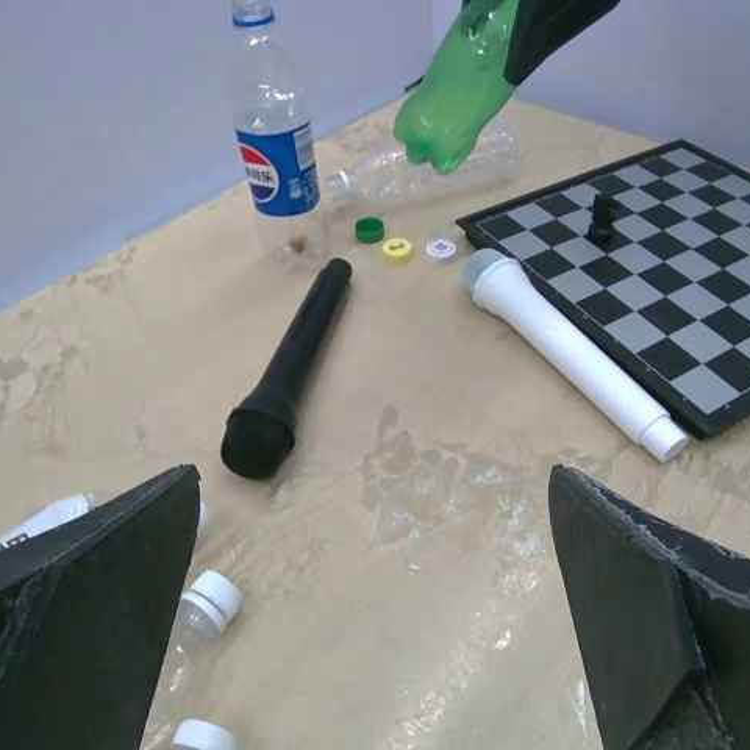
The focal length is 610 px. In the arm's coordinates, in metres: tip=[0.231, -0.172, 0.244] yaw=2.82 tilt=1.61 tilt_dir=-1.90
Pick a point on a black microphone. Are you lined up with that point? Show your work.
Black microphone: pixel (258, 441)
Spot straight below the gripper: (411, 738)
Error right in the picture: about -0.097 m
Error up in the picture: about 0.167 m
Picture right, in the arm's axes = (cos(yaw), sin(yaw)) = (cos(2.82), sin(2.82)) = (-0.949, 0.316)
Picture up, in the arm's axes = (-sin(yaw), cos(yaw)) = (-0.316, -0.949)
Move = error right * picture right + error up * picture up = -0.097 * (-0.949, 0.316) + 0.167 * (-0.316, -0.949) = (0.039, -0.189) m
New position = tip + move = (0.231, -0.172) + (0.039, -0.189) = (0.270, -0.361) m
Distance to move = sqrt(0.039^2 + (-0.189)^2) = 0.193 m
Lined up (within 0.02 m)? 0.193 >= 0.02, so no
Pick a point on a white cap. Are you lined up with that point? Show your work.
White cap: pixel (213, 592)
Spot straight below the gripper: (411, 738)
Error right in the picture: about -0.108 m
Error up in the picture: about 0.066 m
Picture right, in the arm's axes = (cos(yaw), sin(yaw)) = (cos(2.82), sin(2.82)) = (-0.949, 0.316)
Picture up, in the arm's axes = (-sin(yaw), cos(yaw)) = (-0.316, -0.949)
Move = error right * picture right + error up * picture up = -0.108 * (-0.949, 0.316) + 0.066 * (-0.316, -0.949) = (0.082, -0.097) m
New position = tip + move = (0.231, -0.172) + (0.082, -0.097) = (0.313, -0.269) m
Distance to move = sqrt(0.082^2 + (-0.097)^2) = 0.127 m
Lined up (within 0.02 m)? 0.127 >= 0.02, so no
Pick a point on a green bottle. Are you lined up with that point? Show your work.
Green bottle: pixel (463, 92)
Spot straight below the gripper: (411, 738)
Error right in the picture: about 0.048 m
Error up in the picture: about 0.339 m
Picture right, in the arm's axes = (cos(yaw), sin(yaw)) = (cos(2.82), sin(2.82)) = (-0.949, 0.316)
Picture up, in the arm's axes = (-sin(yaw), cos(yaw)) = (-0.316, -0.949)
Move = error right * picture right + error up * picture up = 0.048 * (-0.949, 0.316) + 0.339 * (-0.316, -0.949) = (-0.153, -0.307) m
New position = tip + move = (0.231, -0.172) + (-0.153, -0.307) = (0.078, -0.479) m
Distance to move = sqrt((-0.153)^2 + (-0.307)^2) = 0.343 m
Lined up (within 0.02 m)? 0.343 >= 0.02, so no
